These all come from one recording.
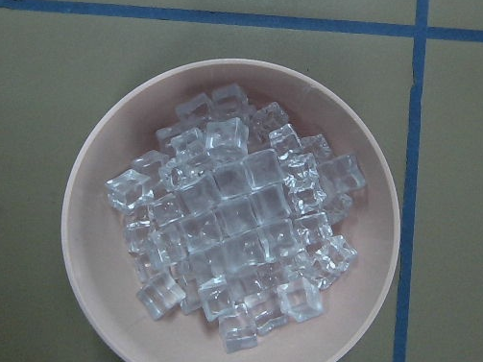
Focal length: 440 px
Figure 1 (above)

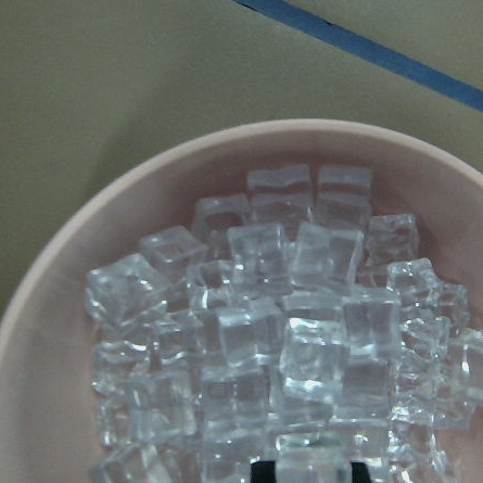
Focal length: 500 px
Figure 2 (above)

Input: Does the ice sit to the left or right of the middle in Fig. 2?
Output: right
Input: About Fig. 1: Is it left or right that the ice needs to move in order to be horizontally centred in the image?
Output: right
